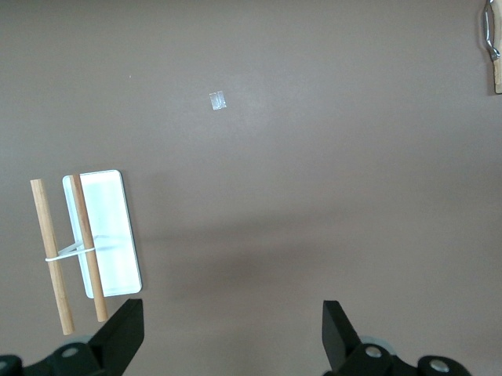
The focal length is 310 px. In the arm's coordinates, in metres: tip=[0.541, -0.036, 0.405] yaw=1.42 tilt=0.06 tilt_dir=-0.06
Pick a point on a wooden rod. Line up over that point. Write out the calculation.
Wooden rod: pixel (37, 184)
Spot straight below the gripper: (246, 191)
Error right in the image ≈ -0.297 m
Error up in the image ≈ 0.036 m
Image right, in the arm's axes = (cos(yaw), sin(yaw)) = (cos(1.42), sin(1.42)) = (0.150, 0.989)
Image up, in the arm's axes = (-sin(yaw), cos(yaw)) = (-0.989, 0.150)
Move = error right × image right + error up × image up = -0.297 × (0.150, 0.989) + 0.036 × (-0.989, 0.150) = (-0.080, -0.288) m
New position = tip + move = (0.541, -0.036) + (-0.080, -0.288) = (0.461, -0.324) m
Distance to move = √((-0.080)² + (-0.288)²) = 0.299 m
Already lined up (within 0.02 m)? 0.299 ≥ 0.02, so no
